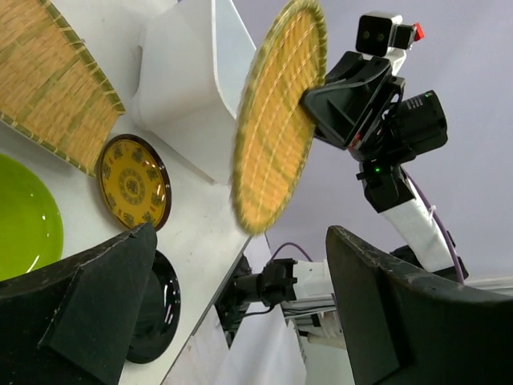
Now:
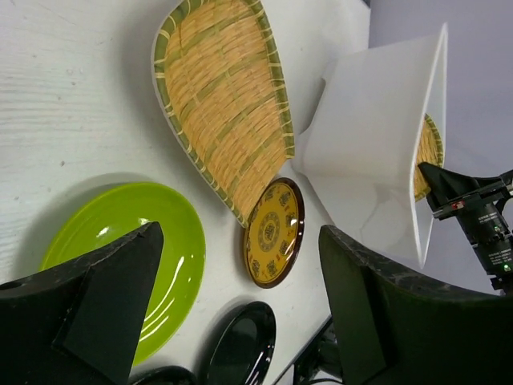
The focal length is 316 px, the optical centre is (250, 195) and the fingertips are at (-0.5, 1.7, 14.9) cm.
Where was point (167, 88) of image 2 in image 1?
out of view
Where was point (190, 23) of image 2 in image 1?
out of view
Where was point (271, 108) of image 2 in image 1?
[81, 71]
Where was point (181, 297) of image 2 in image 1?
[46, 252]
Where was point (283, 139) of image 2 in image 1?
[106, 97]
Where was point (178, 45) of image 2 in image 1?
out of view
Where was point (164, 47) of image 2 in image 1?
out of view
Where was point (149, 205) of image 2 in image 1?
out of view
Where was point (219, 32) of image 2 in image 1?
out of view
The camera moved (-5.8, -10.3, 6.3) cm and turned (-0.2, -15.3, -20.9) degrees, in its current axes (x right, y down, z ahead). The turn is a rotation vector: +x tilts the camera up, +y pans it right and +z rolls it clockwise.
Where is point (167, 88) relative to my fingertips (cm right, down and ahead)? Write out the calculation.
Match in image 1: out of view, so can't triangulate
Depth ≈ 23.2 cm
Right of the camera = (x - centre x) × depth / focal length = (167 - 250) × 23.2 / 316 = -6.1 cm
Down from the camera = (y - centre y) × depth / focal length = (88 - 195) × 23.2 / 316 = -7.9 cm
From the fingertips = (right, down, depth) - fingertips = (-6.1, -7.9, 23.2) - (-0.5, 1.7, 14.9) = (-5.6, -9.6, 8.3) cm
Between the fingers? no
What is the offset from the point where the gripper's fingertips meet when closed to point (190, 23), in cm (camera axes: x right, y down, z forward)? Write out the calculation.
Match in image 1: out of view, so can't triangulate
Depth ≈ 25.4 cm
Right of the camera ≈ -4.9 cm
Down from the camera ≈ -14.0 cm
From the fingertips = (right, down, depth) - fingertips = (-4.9, -14.0, 25.4) - (-0.5, 1.7, 14.9) = (-4.4, -15.7, 10.5) cm
Between the fingers? no
